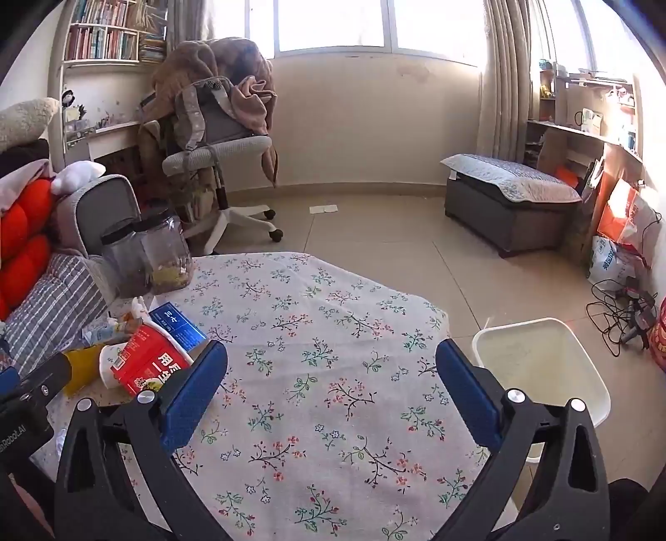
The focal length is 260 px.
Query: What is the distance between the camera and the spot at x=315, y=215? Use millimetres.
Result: 1467 mm or so.
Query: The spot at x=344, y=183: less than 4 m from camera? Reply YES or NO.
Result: YES
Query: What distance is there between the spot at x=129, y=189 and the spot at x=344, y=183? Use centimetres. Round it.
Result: approx 150 cm
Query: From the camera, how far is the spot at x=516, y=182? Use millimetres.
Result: About 826 mm from the camera.
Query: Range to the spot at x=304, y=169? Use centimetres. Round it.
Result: About 175 cm from the camera.
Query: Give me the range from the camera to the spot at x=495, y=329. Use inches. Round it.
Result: Roughly 14 in.
